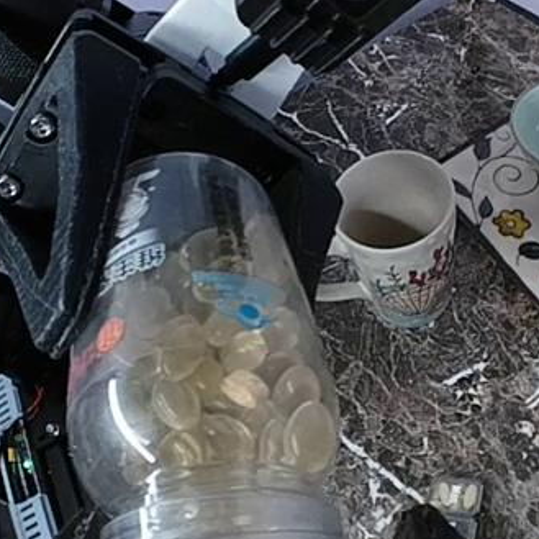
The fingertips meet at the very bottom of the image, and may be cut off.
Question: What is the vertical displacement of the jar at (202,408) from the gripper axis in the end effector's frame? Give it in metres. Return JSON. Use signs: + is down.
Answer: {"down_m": -0.032}

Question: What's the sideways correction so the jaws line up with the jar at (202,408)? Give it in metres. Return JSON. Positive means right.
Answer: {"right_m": -0.008}

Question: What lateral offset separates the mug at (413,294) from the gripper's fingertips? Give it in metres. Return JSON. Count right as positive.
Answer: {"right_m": 0.120}

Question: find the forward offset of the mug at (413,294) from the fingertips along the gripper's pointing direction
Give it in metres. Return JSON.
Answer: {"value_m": 0.301}

